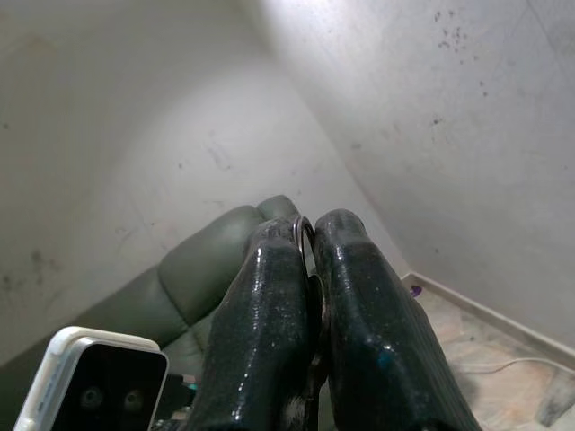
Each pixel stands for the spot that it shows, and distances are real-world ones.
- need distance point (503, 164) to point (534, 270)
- 12 inches
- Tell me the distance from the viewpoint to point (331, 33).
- 46 inches
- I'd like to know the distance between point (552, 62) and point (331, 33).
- 29 inches
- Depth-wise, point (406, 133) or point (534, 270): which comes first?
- point (534, 270)
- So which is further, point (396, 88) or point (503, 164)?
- point (396, 88)
